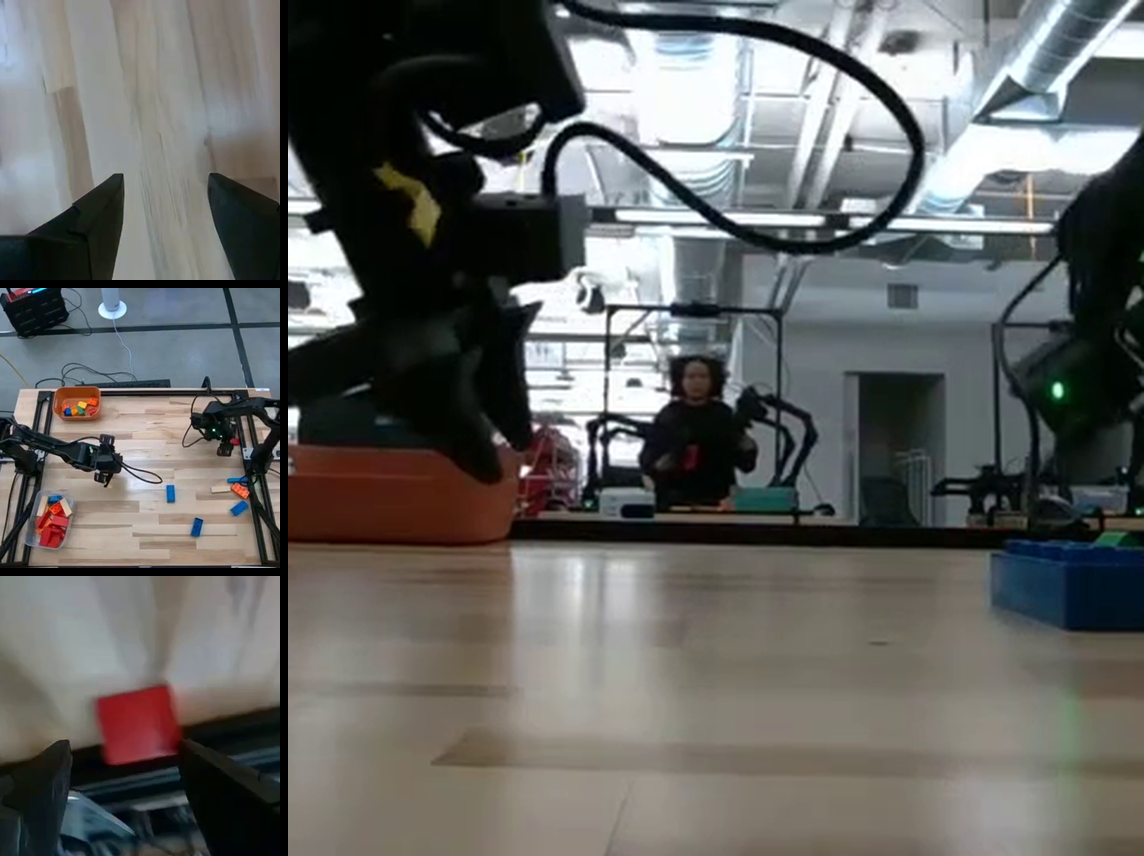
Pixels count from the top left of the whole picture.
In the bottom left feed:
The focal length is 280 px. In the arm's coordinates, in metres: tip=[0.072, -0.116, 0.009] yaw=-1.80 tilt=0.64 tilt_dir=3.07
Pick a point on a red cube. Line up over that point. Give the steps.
Red cube: pixel (138, 723)
Spot straight below the gripper: (127, 742)
Offset right in the picture ≈ 0.005 m
Offset up in the picture ≈ 0.003 m
Picture right, in the arm's axes = (cos(yaw), sin(yaw)) = (cos(-1.80), sin(-1.80)) = (-0.227, -0.974)
Picture up, in the arm's axes = (-sin(yaw), cos(yaw)) = (0.974, -0.227)
Move = offset right × picture right + offset up × picture up = 0.005 × (-0.227, -0.974) + 0.003 × (0.974, -0.227) = (0.002, -0.006) m
Goal = tip + move = (0.072, -0.116) + (0.002, -0.006) = (0.074, -0.122) m
Distance to move = √(0.002² + (-0.006)²) = 0.006 m
Lined up to begin with (within 0.02 m)? 0.006 < 0.02, so yes
